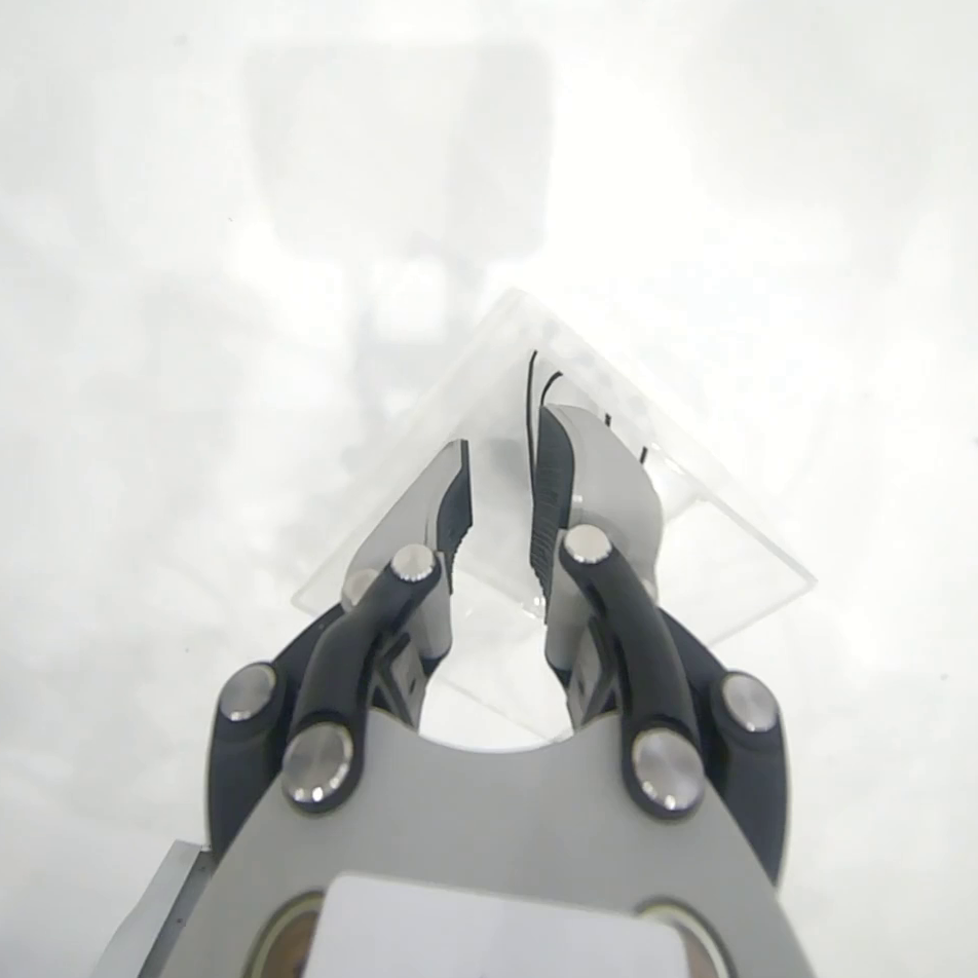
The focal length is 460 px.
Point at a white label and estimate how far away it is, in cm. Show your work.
Pixel: (396, 947)
Opposite edges: (312, 945), (682, 945)
Apparent size = 682 - 312 = 370 px
Actual size ≈ 3.6 cm
Distance = focal length × actual size / apparent size = 460 × 3.6 / 370 = 4.5 cm
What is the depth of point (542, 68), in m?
0.099
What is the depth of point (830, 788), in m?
0.224
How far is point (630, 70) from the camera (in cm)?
9.9
